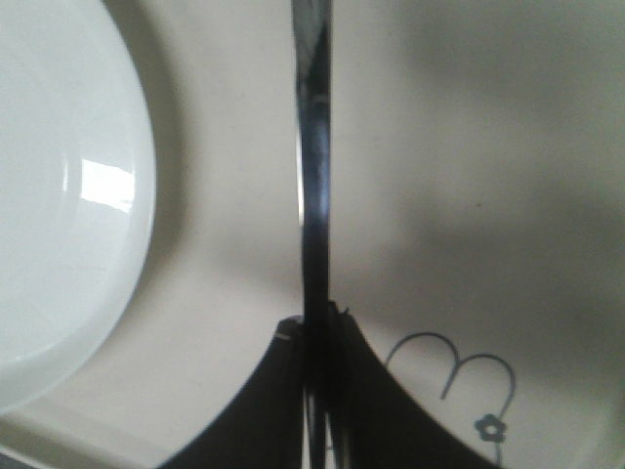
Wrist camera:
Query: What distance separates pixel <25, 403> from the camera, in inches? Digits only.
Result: 6.8
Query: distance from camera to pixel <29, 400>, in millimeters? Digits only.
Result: 173
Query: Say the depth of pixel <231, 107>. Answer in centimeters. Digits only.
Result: 16.5
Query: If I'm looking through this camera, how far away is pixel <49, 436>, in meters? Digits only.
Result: 0.191
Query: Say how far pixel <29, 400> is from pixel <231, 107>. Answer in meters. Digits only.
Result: 0.126
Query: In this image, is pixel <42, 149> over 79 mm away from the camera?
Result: yes
